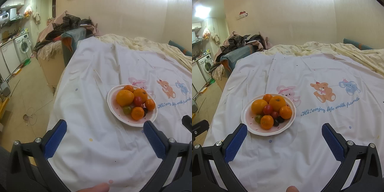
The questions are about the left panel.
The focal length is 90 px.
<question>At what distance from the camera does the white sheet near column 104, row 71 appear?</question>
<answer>Approx. 441 mm.</answer>
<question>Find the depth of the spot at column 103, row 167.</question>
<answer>Approx. 165 mm.</answer>
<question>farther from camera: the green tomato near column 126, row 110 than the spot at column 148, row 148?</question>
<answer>Yes.</answer>
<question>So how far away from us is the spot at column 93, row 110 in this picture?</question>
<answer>Approx. 279 mm.</answer>
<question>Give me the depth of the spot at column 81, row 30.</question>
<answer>Approx. 545 mm.</answer>
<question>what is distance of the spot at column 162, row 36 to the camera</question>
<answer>Approx. 1159 mm.</answer>
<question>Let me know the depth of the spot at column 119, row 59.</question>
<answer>Approx. 499 mm.</answer>
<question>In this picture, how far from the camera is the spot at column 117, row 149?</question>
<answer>Approx. 207 mm.</answer>
